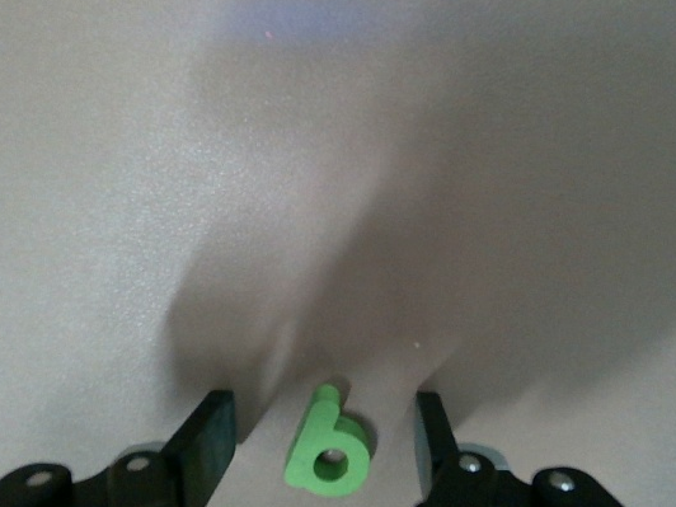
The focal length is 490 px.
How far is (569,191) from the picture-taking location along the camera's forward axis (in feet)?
0.443

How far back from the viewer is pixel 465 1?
12.3 centimetres

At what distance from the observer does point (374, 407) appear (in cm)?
15.5

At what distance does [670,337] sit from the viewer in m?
0.146

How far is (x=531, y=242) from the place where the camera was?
139 mm

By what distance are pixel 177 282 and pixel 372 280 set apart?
5.7 cm

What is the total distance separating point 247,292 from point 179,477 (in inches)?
1.99

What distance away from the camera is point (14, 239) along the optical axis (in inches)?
5.68

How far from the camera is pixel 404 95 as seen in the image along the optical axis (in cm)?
13.0

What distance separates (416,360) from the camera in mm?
150

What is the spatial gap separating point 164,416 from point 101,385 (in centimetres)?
2.1

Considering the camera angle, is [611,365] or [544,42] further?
[611,365]

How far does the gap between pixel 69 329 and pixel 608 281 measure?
0.530 ft

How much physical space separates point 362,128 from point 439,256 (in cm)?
4.2

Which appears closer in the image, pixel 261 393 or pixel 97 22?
pixel 97 22

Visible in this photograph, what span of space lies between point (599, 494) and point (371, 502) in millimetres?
84

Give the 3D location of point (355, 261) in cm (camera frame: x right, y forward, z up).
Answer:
(0.5, 14.3, -0.2)

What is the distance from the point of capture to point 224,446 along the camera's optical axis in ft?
0.491

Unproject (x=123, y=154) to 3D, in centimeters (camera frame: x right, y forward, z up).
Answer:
(-5.9, 13.7, 2.7)

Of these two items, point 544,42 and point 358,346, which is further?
point 358,346

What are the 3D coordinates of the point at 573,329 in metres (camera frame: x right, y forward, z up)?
(0.071, 0.146, -0.023)
